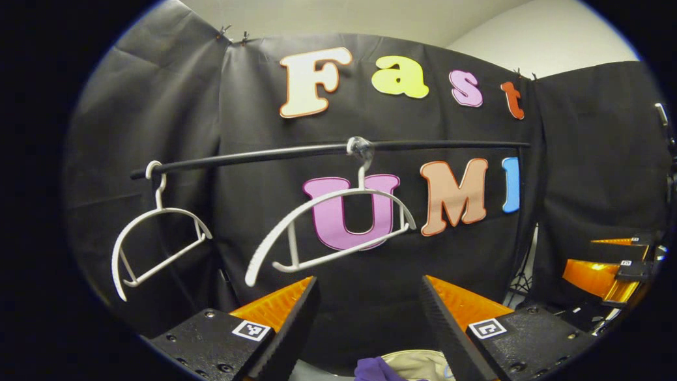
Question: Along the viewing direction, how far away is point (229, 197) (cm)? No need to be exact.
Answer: 61

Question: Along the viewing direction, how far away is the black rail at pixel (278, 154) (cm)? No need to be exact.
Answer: 29

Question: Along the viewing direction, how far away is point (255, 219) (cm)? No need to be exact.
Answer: 63

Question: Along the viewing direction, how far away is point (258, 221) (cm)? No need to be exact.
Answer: 63

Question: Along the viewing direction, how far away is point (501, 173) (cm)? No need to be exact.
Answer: 69

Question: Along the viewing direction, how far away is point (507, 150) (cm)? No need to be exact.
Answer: 69

